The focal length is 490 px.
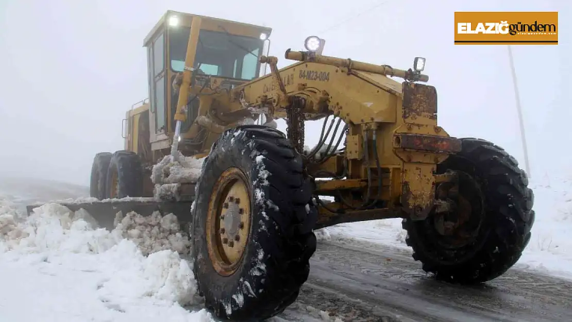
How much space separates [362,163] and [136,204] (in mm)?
3045

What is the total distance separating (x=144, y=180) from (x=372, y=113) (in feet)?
17.4

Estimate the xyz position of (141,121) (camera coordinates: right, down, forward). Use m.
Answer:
(-2.80, -0.76, 9.52)

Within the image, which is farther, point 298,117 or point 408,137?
point 298,117

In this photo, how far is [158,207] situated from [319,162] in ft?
7.25

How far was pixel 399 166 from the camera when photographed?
12.6ft

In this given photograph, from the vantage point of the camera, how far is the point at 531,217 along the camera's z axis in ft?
14.3

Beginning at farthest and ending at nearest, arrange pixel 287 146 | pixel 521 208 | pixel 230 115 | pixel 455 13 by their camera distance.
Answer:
pixel 455 13 → pixel 230 115 → pixel 521 208 → pixel 287 146

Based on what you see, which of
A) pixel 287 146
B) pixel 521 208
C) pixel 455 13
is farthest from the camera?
pixel 455 13

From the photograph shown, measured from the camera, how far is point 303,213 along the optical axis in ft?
10.4

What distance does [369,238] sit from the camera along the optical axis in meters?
7.68

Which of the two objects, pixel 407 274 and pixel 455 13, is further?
pixel 455 13

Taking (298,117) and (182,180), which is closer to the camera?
(298,117)

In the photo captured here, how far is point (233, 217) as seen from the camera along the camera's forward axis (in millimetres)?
3631

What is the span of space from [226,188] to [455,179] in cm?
217

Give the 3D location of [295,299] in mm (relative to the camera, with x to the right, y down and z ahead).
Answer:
(58, 891, 3172)

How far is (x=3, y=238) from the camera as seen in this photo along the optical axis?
5.38 meters

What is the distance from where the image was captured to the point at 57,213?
6.02 m

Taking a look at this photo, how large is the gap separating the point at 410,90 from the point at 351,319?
1.80 m

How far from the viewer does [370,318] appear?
3.54 m

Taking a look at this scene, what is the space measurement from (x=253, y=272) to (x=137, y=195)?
17.5ft

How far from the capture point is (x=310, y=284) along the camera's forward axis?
458cm

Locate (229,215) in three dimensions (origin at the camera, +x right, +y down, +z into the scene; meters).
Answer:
(-0.43, 0.41, 3.67)
